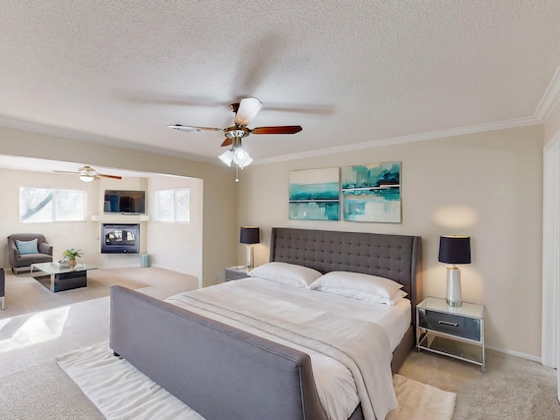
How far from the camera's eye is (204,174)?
5.14 meters

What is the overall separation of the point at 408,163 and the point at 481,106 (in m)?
1.11

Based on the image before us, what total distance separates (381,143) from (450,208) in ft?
3.82

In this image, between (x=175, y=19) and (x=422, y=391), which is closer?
(x=175, y=19)

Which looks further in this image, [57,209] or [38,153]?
[57,209]

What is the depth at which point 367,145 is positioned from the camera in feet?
13.3

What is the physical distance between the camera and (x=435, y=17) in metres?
1.50

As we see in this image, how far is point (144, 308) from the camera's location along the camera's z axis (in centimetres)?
245

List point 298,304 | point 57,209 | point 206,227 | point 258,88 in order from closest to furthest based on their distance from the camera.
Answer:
point 258,88, point 298,304, point 206,227, point 57,209

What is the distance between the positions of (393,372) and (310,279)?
4.79ft

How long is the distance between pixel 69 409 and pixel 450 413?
9.34ft

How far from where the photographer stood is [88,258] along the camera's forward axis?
7.59 metres

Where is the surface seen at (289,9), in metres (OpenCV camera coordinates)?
(0.05, -0.98, 1.42)

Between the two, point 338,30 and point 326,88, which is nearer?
point 338,30

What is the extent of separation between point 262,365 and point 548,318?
3055mm

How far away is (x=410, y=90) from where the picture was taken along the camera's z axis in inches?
94.3

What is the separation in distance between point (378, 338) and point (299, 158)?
308 cm

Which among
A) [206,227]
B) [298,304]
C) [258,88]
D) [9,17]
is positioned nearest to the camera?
[9,17]

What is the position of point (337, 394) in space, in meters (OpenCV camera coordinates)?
(0.33, 1.08, 1.72)

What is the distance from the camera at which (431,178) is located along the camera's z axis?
3.63 meters

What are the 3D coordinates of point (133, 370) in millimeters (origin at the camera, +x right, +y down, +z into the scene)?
(-1318, 1438, 2556)

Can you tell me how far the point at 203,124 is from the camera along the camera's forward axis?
3190mm

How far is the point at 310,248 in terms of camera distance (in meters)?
4.44
